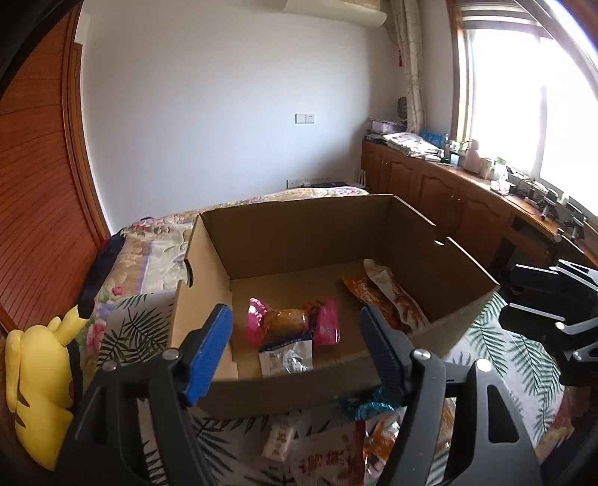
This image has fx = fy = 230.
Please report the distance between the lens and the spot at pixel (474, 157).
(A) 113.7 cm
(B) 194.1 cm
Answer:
A
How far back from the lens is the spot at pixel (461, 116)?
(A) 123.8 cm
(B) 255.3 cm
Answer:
A
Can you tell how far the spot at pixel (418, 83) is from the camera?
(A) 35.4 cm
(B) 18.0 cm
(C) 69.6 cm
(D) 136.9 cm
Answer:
D
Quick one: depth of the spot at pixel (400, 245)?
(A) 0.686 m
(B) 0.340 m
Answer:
B
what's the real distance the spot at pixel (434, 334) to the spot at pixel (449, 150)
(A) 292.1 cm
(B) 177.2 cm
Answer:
B
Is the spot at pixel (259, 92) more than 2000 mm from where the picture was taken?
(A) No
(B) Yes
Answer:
A
